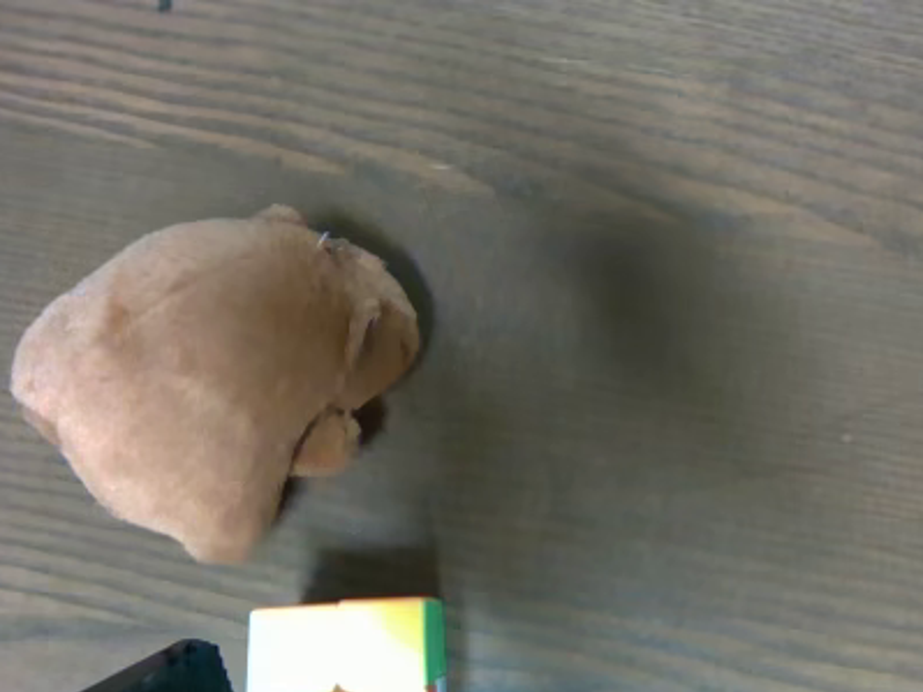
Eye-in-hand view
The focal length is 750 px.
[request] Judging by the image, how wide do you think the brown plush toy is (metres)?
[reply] 0.099m
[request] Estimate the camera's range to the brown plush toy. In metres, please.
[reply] 0.195m
